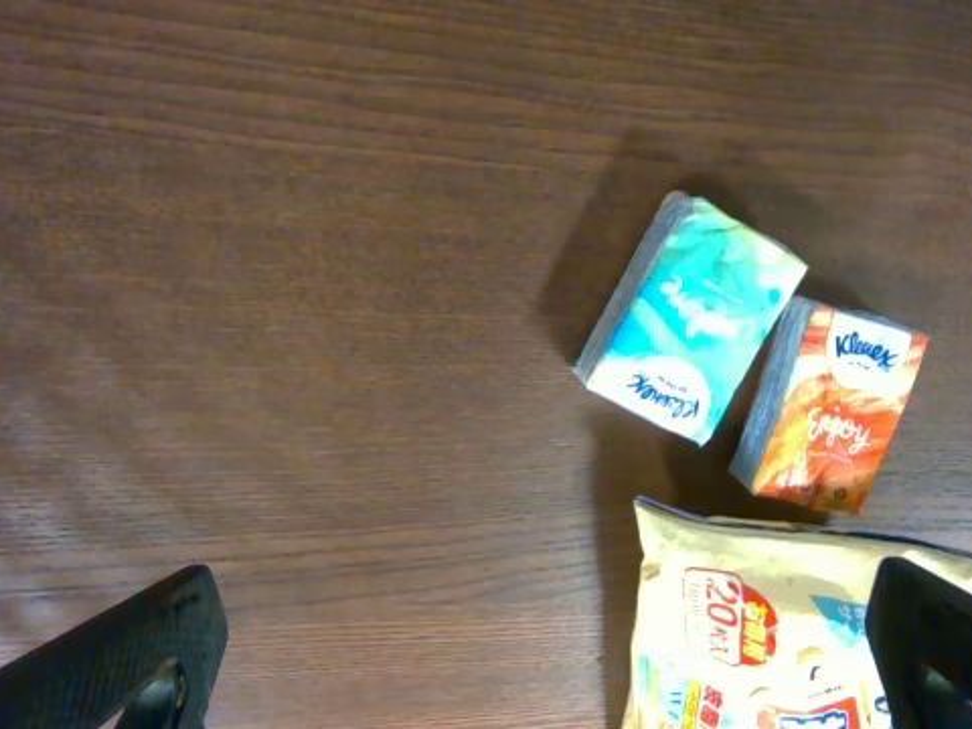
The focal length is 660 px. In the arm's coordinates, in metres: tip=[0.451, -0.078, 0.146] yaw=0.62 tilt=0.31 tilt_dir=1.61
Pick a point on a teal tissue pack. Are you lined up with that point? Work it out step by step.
Teal tissue pack: at (713, 274)
Going straight down, the gripper lands at: (477, 375)
Offset right in the image ≈ 0.077 m
Offset up in the image ≈ 0.039 m
Image right, in the arm's axes = (cos(yaw), sin(yaw)) = (cos(0.62), sin(0.62)) = (0.814, 0.581)
Image up, in the arm's axes = (-sin(yaw), cos(yaw)) = (-0.581, 0.814)
Move = offset right · image right + offset up · image up = 0.077 · (0.814, 0.581) + 0.039 · (-0.581, 0.814) = (0.040, 0.076) m
New position = tip + move = (0.451, -0.078) + (0.040, 0.076) = (0.491, -0.002) m
Distance to move = √(0.040² + 0.076²) = 0.086 m
Lined up (within 0.02 m)? 0.086 ≥ 0.02, so no
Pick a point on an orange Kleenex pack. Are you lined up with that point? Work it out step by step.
Orange Kleenex pack: at (843, 363)
Going straight down, the gripper lands at: (477, 375)
Offset right in the image ≈ 0.129 m
Offset up in the image ≈ 0.007 m
Image right, in the arm's axes = (cos(yaw), sin(yaw)) = (cos(0.62), sin(0.62)) = (0.814, 0.581)
Image up, in the arm's axes = (-sin(yaw), cos(yaw)) = (-0.581, 0.814)
Move = offset right · image right + offset up · image up = 0.129 · (0.814, 0.581) + 0.007 · (-0.581, 0.814) = (0.101, 0.081) m
New position = tip + move = (0.451, -0.078) + (0.101, 0.081) = (0.552, 0.003) m
Distance to move = √(0.101² + 0.081²) = 0.129 m
Lined up (within 0.02 m)? 0.129 ≥ 0.02, so no
